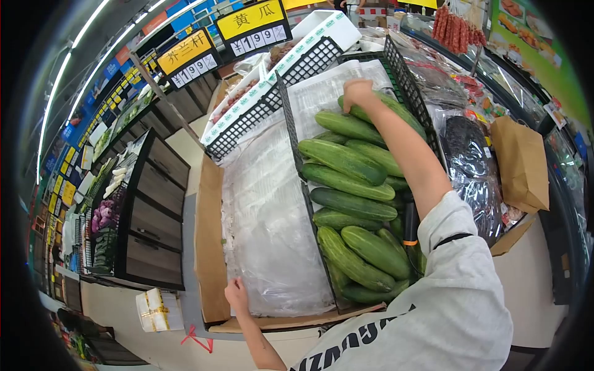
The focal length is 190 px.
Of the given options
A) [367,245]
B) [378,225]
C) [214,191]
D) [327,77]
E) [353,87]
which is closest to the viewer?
[353,87]

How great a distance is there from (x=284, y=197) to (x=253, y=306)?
386 mm

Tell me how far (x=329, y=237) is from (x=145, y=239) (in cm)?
164.0

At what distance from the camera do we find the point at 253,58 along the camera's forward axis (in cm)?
98.3

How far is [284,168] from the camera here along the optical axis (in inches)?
23.94

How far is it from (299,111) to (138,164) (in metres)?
1.71

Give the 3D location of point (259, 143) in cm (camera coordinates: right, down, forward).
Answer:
(-21.4, -18.8, 77.2)

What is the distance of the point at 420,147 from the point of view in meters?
0.26

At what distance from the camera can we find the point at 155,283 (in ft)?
3.51

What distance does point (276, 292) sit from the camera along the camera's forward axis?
433 mm

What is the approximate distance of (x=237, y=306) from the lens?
401 mm

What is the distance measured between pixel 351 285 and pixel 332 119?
0.42m

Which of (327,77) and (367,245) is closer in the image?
(367,245)

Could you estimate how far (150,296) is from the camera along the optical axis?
97.9 cm

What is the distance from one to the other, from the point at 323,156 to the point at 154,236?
175.2 cm

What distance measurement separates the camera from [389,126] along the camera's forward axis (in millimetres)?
296

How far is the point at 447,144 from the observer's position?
17.01 inches

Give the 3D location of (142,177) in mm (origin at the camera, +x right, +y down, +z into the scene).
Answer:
(-1599, -106, 1304)

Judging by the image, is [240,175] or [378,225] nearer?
[378,225]

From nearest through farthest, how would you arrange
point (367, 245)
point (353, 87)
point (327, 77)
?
point (353, 87) < point (367, 245) < point (327, 77)

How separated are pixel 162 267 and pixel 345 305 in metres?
1.46

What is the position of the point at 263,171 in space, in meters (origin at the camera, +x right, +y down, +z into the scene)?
(-0.171, -0.060, 0.693)

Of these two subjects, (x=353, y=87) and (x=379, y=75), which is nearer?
(x=353, y=87)
